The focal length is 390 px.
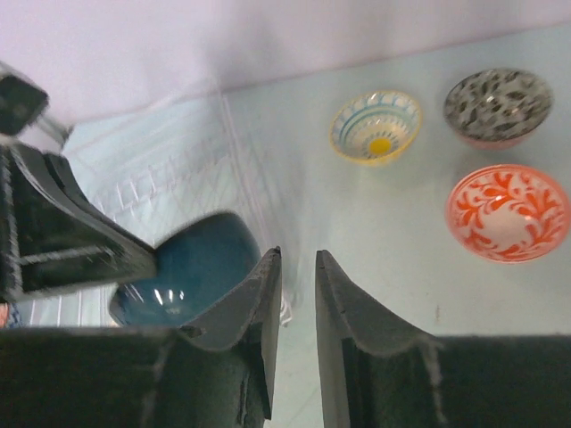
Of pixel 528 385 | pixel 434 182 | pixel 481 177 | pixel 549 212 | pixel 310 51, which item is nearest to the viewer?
pixel 528 385

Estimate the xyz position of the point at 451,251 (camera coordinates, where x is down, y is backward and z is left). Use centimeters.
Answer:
(4.3, -43.7, -19.3)

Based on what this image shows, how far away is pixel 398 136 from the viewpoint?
53.2 cm

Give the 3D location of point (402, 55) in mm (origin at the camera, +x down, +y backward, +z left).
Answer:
(-263, -630, -195)

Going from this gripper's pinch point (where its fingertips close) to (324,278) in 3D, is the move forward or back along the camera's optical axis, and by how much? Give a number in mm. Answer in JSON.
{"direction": "back", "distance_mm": 38}

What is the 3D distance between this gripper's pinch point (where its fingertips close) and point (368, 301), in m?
0.058

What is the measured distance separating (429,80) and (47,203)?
1.765 feet

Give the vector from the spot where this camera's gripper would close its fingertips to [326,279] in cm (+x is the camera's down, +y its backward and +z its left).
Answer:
(0.2, 3.9, -0.7)

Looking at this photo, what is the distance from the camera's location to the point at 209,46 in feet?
2.221

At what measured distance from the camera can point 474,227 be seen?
422mm

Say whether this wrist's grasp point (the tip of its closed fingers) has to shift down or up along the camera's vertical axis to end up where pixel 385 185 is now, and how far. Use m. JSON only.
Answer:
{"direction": "up", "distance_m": 0.056}

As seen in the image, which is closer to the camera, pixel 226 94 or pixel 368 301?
pixel 368 301

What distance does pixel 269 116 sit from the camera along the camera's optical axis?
0.678m

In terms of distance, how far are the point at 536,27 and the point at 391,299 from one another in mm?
471

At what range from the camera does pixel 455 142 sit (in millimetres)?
509

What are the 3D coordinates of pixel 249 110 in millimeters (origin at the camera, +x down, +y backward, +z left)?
(-190, -707, 65)

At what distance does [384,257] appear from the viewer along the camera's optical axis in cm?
46.4

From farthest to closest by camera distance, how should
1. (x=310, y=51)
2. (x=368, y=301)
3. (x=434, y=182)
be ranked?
(x=310, y=51), (x=434, y=182), (x=368, y=301)

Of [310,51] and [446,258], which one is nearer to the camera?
[446,258]

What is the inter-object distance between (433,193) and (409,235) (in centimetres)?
6.6

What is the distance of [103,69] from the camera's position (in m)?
0.761

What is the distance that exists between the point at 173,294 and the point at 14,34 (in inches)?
29.06

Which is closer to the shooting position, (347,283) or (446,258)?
(347,283)

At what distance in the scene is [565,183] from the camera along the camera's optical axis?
42.6 centimetres

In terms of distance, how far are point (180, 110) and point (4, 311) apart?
18.18 inches

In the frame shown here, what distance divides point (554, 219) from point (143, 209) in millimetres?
600

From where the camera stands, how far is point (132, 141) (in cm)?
79.9
